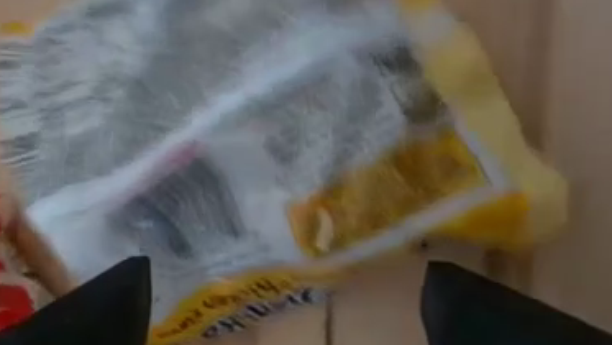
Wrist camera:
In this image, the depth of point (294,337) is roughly 142 mm.
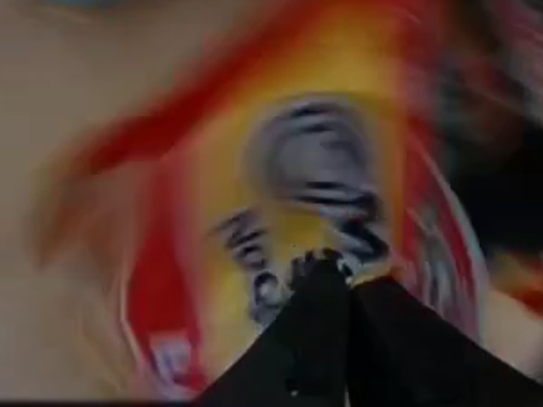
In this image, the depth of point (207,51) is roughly 252 mm.
